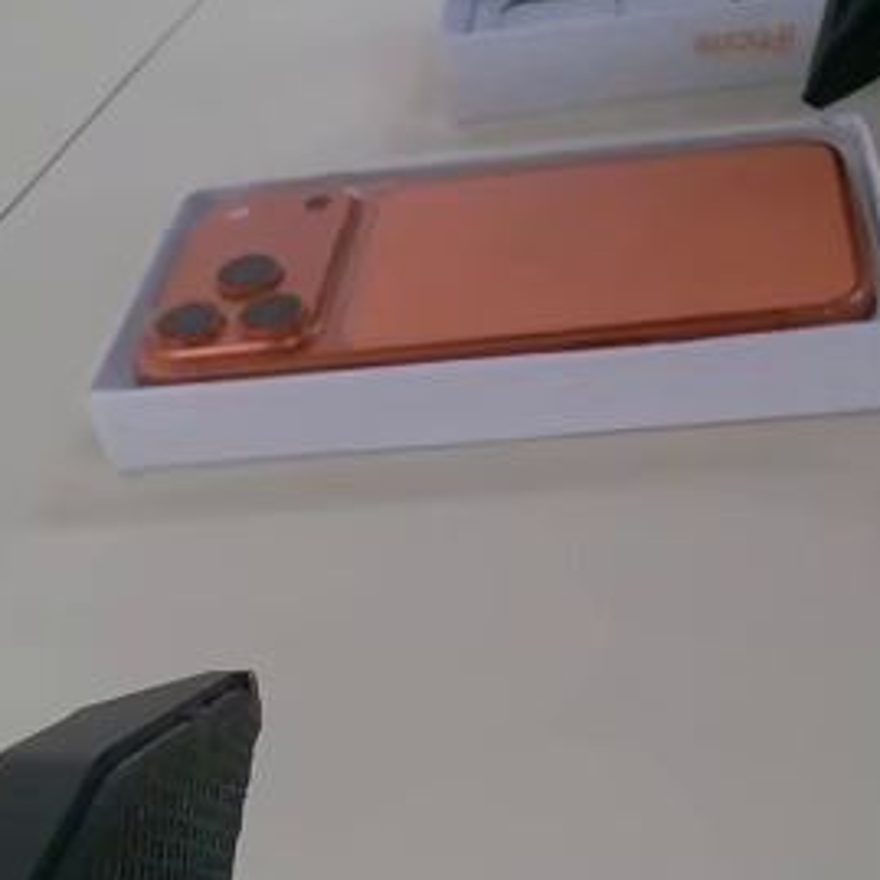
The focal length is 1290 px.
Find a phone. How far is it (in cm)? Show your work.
Position in the image: (646, 250)
Edges: (161, 288), (862, 229)
Size in pixels = √((862 − 161)² + (288 − 229)²) = 703 px
Real size ≈ 15.8 cm
Depth = focal length × real size / size in pixels = 1290 × 15.8 / 703 = 29.0 cm
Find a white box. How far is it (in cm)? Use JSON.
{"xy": [842, 368], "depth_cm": 25.9}
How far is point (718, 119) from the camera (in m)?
0.36
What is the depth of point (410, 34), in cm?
44.2
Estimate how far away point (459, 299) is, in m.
0.28
